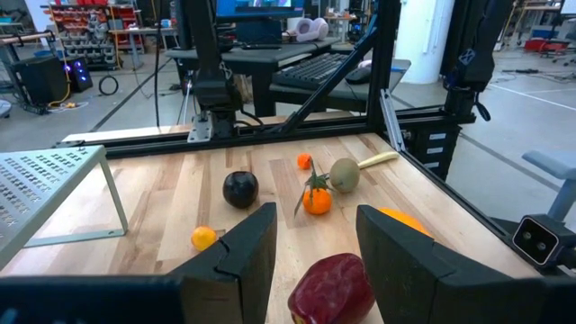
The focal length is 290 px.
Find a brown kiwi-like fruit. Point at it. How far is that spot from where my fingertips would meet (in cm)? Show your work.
Where the fingertips would meet: at (317, 215), depth: about 11.0 cm
Brown kiwi-like fruit: at (345, 171), depth: about 48.2 cm
Ahead = object depth - fingertip depth = 48.2 - 11.0 = 37.2 cm
Right of the fingertips: about 8.0 cm
Down from the fingertips: about -0.8 cm
Total distance = sqrt(ahead^2 + right^2 + down^2) = sqrt(37.2^2 + 8.0^2 + (-0.8)^2) = 38.1 cm
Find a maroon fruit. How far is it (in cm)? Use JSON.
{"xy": [330, 298], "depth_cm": 25.7}
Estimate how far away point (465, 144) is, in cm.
257.1
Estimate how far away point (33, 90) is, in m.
3.507
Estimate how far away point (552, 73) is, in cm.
456.6
